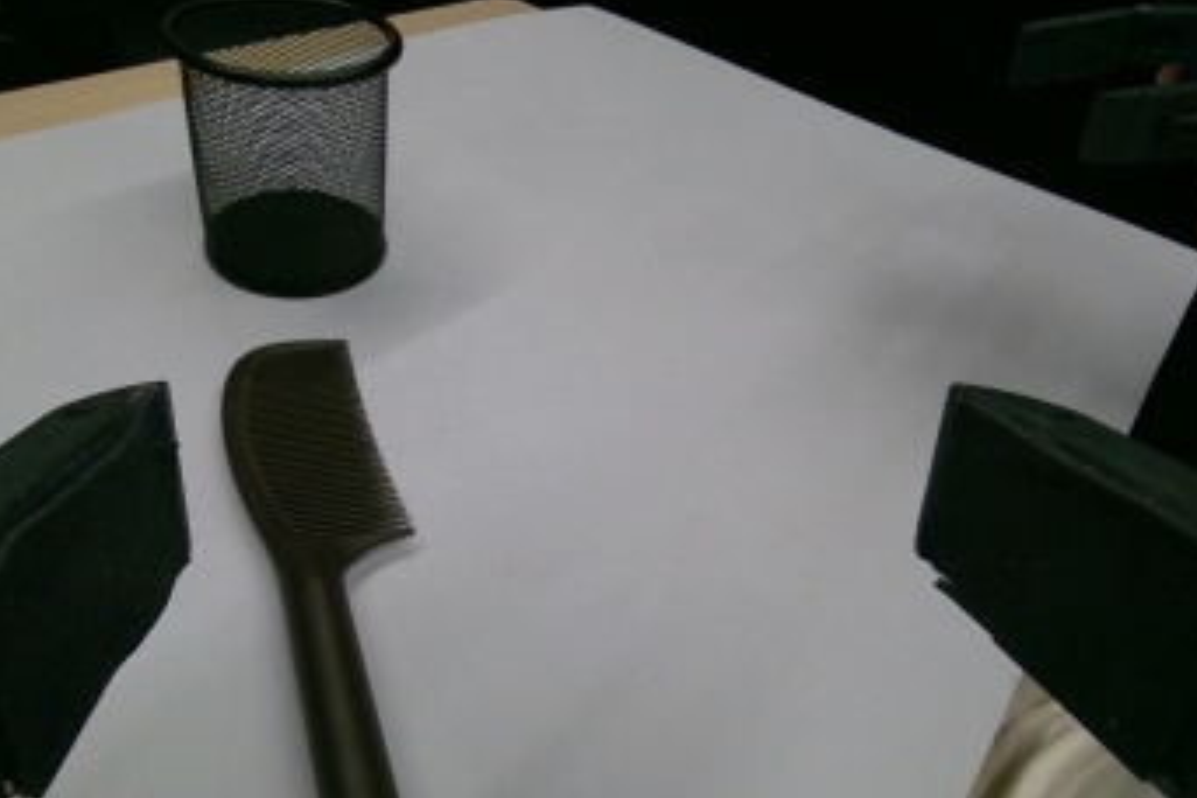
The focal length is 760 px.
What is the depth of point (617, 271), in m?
0.382
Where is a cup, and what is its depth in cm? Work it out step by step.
Location: (285, 54)
Edges: (194, 145), (383, 145)
Size in the image = 383 − 194 = 189 px
Actual size ≈ 7.3 cm
Depth = focal length × actual size ÷ size in the image = 760 × 7.3 ÷ 189 = 29.4 cm
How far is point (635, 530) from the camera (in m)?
0.267
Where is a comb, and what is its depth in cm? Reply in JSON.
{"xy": [309, 474], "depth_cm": 25.8}
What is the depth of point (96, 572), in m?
0.072
